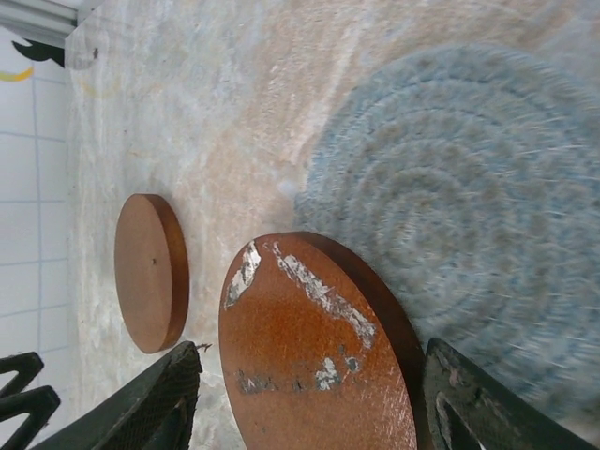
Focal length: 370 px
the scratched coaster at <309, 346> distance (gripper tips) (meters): 0.02
